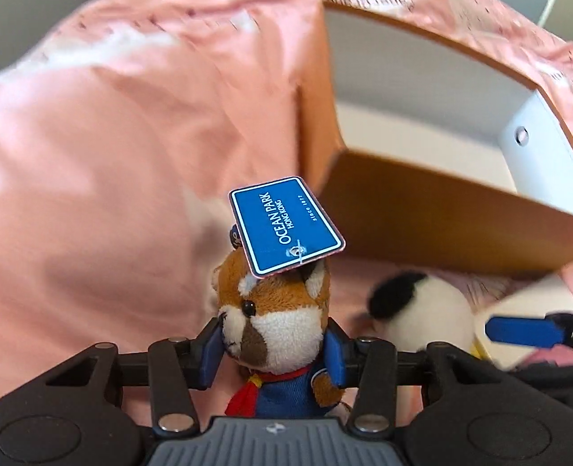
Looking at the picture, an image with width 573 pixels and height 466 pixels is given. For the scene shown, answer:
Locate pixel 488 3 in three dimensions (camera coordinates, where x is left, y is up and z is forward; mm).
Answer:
(-668, 758, 745)

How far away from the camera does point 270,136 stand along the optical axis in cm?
29.7

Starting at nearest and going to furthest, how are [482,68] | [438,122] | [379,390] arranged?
[379,390] → [482,68] → [438,122]

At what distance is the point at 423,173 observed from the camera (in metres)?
0.187

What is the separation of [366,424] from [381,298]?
15.1 cm

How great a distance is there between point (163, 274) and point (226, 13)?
0.490 meters

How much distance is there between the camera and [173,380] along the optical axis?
0.246 ft

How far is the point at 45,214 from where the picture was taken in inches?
4.62

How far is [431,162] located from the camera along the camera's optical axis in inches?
14.16

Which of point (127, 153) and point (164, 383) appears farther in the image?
point (127, 153)

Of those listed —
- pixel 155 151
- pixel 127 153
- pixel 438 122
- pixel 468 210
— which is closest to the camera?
pixel 127 153

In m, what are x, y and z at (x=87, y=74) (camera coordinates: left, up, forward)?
(0.137, 0.113, 0.183)

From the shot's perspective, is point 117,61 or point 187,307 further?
point 117,61

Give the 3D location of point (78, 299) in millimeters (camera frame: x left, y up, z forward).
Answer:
(86, -27, 116)

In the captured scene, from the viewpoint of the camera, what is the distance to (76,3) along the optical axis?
3.895 ft

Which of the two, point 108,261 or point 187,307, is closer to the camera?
point 108,261

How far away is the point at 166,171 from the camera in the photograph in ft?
0.621

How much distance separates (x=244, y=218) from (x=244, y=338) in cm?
5.0

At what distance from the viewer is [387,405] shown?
2.59 inches

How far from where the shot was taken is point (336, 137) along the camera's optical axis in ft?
0.580

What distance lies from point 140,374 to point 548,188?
0.433m

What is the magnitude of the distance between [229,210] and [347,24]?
23.8 cm

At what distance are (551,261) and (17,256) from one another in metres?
0.426
